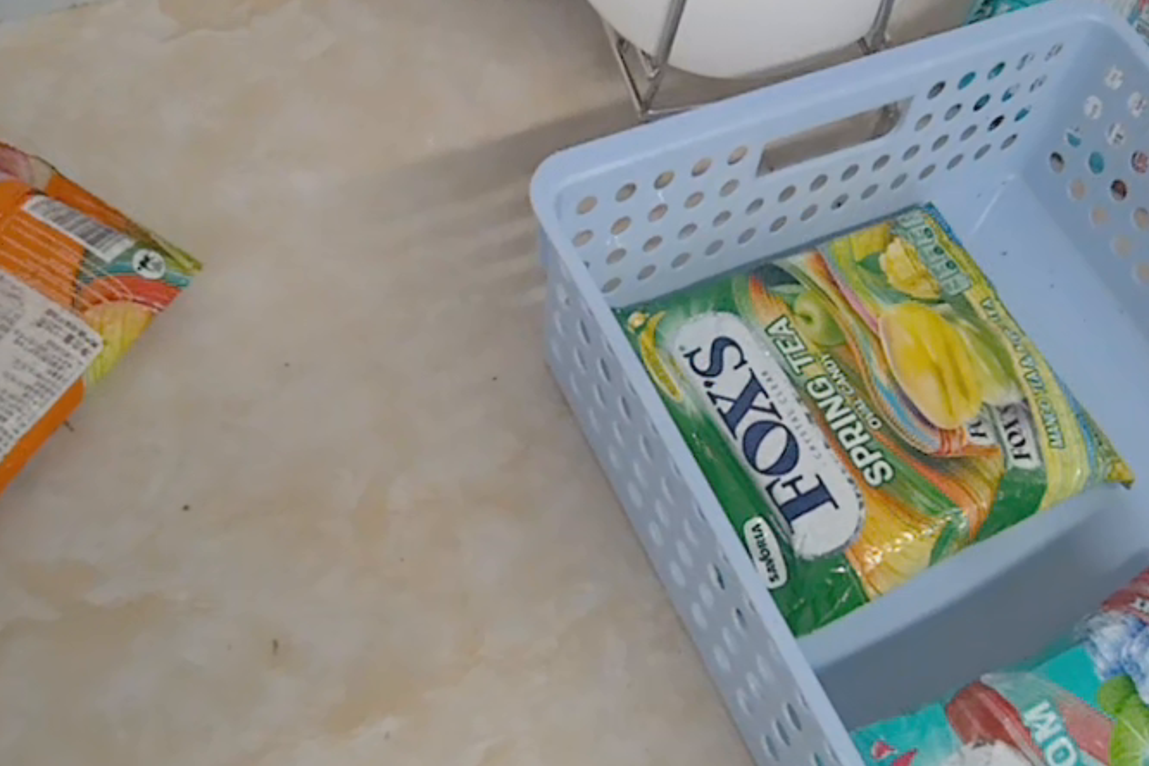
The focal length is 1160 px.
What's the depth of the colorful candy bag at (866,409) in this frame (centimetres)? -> 40.5 cm.
